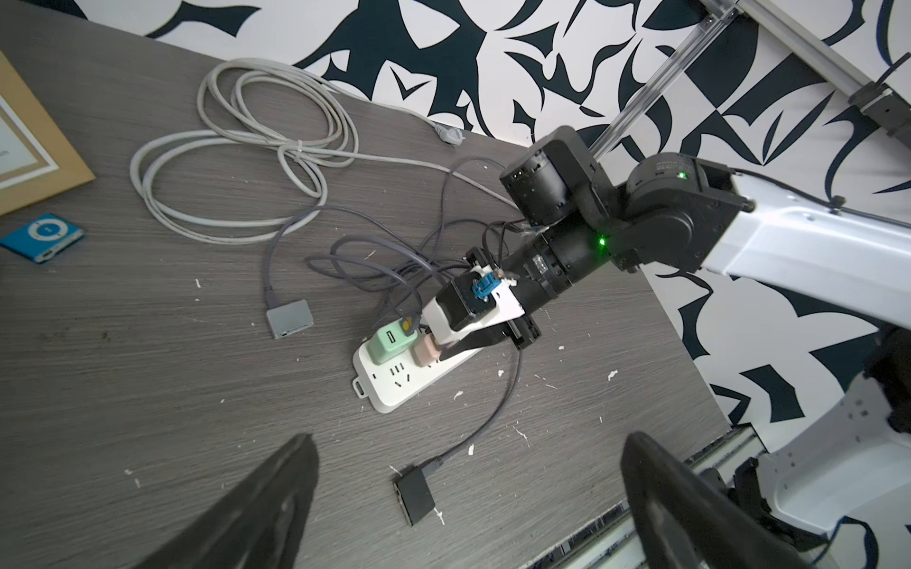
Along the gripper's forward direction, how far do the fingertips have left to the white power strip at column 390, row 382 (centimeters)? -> Looks like 19.4 cm.
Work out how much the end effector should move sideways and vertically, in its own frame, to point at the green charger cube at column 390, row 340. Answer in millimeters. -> It's 74 mm left and 113 mm down.
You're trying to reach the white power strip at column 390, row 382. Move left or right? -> left
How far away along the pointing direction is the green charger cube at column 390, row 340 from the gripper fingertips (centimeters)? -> Estimated 19.5 cm.
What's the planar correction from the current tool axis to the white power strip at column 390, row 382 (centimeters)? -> It's 7.9 cm left and 16.4 cm down.
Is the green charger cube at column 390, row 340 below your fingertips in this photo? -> No.
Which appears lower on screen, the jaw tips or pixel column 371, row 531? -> Pixel column 371, row 531 is lower in the 2D image.
